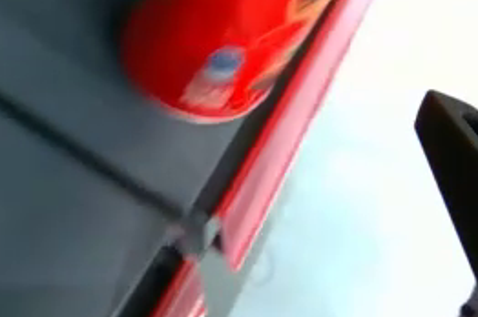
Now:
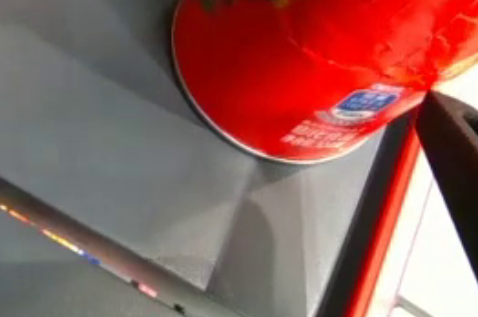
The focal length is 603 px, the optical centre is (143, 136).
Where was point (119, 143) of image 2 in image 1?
[67, 91]
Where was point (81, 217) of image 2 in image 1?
[36, 135]
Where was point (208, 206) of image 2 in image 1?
[125, 135]
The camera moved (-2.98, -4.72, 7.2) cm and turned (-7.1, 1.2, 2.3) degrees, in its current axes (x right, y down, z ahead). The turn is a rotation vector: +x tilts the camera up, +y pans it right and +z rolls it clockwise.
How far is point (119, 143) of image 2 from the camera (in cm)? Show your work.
Same point in image 1: (67, 91)
Lens distortion: small
Corrected for the turn = (67, 91) rotated by (7.1, -1.2, -2.3) degrees = (49, 18)
Parallax in y = 18 − 143 = -125 px
Pixels from centre = 18 − 136 = -118 px
Depth = (focal length × move down − pixels from centre × move ahead) / parallax = (603 × (-4.72) − (-118) × 7.2) / (-125) = (-2846.16 − (-849.6)) / (-125) = -1996.56 / (-125) = 16.0 cm
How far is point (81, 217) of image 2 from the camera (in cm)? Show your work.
Same point in image 1: (36, 135)
Lens distortion: small
Corrected for the turn = (36, 135) rotated by (7.1, -1.2, -2.3) degrees = (21, 64)
Parallax in y = 64 − 217 = -153 px
Pixels from centre = 64 − 136 = -72 px
Depth = (focal length × move down − pixels from centre × move ahead) / parallax = (603 × (-4.72) − (-72) × 7.2) / (-153) = (-2846.16 − (-518.4)) / (-153) = -2327.76 / (-153) = 15.2 cm
